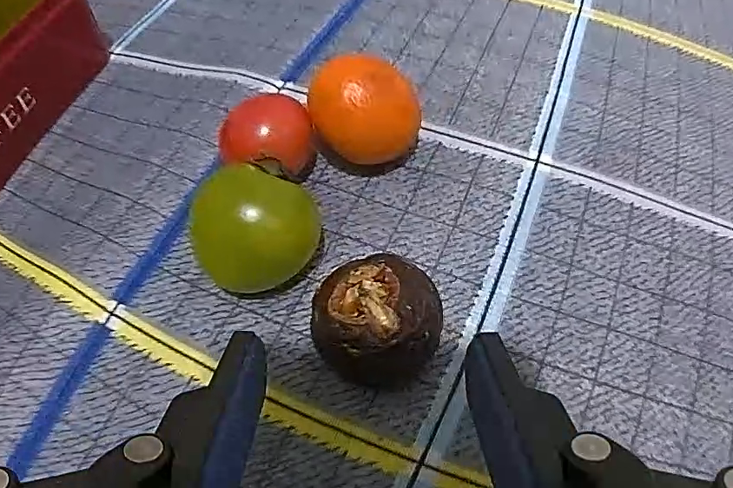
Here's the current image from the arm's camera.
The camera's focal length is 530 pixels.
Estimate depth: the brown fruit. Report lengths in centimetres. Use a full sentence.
Relative to the camera, the brown fruit sits at a depth of 12.7 cm.
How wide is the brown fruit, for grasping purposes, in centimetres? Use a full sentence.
The span of the brown fruit from edge to edge is 3.4 cm.
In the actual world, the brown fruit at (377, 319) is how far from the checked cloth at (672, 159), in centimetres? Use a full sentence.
Measured in 3D, the distance from the brown fruit to the checked cloth is 13.3 cm.
